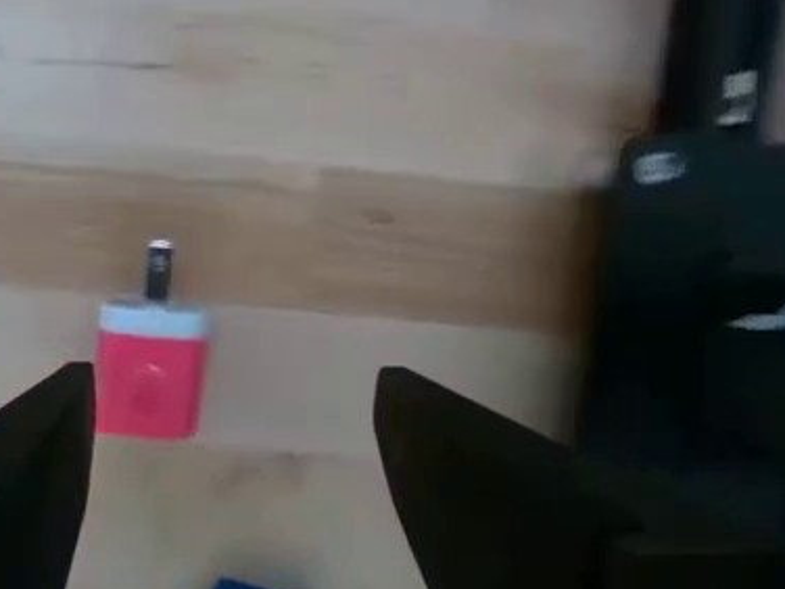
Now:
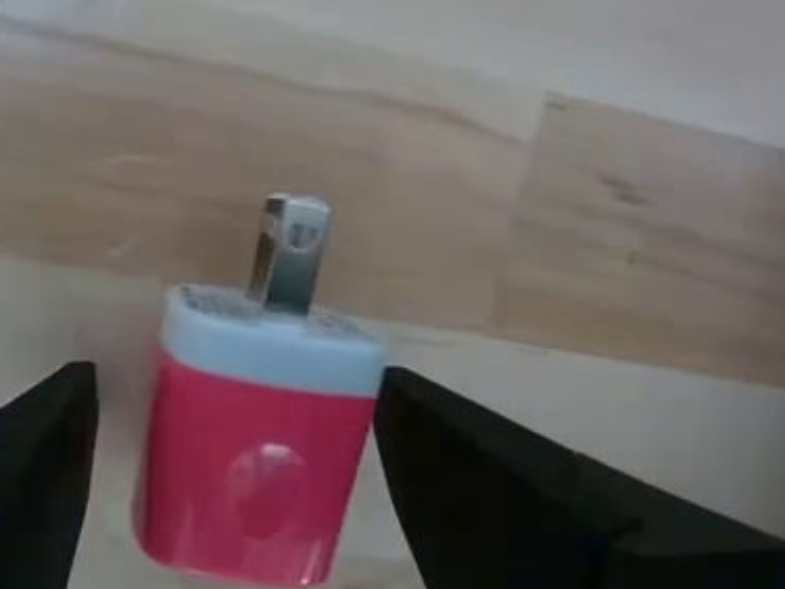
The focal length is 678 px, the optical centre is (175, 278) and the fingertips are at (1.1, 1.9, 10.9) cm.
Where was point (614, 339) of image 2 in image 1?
[386, 305]
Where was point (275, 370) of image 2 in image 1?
[148, 329]
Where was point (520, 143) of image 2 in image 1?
[308, 197]
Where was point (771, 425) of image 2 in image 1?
[497, 351]
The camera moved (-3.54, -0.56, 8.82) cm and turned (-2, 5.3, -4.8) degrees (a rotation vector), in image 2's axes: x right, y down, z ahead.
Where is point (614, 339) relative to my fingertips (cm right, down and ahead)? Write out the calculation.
Match in image 1: (386, 305)
Lens distortion: small
Corrected for the turn = (386, 305) rotated by (2, -5.3, 4.8) degrees = (317, 296)
Parallax in x = 317 - 614 = -297 px
Pixels from centre = 317 - 175 = 142 px
Depth = (focal length × move right - pixels from centre × move ahead) / parallax = (678 × (-3.54) - 142 × 8.82) / (-297) = (-2400.12 - 1252.44) / (-297) = -3652.56 / (-297) = 12.3 cm
Right of the camera = (x - centre x) × depth / focal length = (614 - 175) × 12.3 / 678 = 8.0 cm
Down from the camera = (y - centre y) × depth / focal length = (339 - 278) × 12.3 / 678 = 1.1 cm
Offset = (right, down, depth) - fingertips = (8.0, 1.1, 12.3) - (1.1, 1.9, 10.9) = (6.9, -0.8, 1.4) cm
Between the fingers? no
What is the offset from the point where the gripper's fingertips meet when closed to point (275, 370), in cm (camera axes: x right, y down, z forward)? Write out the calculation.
Match in image 1: (148, 329)
Lens distortion: small
Corrected for the turn = (148, 329) rotated by (2, -5.3, 4.8) degrees = (82, 300)
Parallax in x = 82 - 275 = -193 px
Pixels from centre = 82 - 175 = -93 px
Depth = (focal length × move right - pixels from centre × move ahead) / parallax = (678 × (-3.54) - (-93) × 8.82) / (-193) = (-2400.12 - (-820.26)) / (-193) = -1579.86 / (-193) = 8.2 cm
Right of the camera = (x - centre x) × depth / focal length = (275 - 175) × 8.2 / 678 = 1.2 cm
Down from the camera = (y - centre y) × depth / focal length = (370 - 278) × 8.2 / 678 = 1.1 cm
Offset = (right, down, depth) - fingertips = (1.2, 1.1, 8.2) - (1.1, 1.9, 10.9) = (0.1, -0.8, -2.7) cm
Between the fingers? maybe
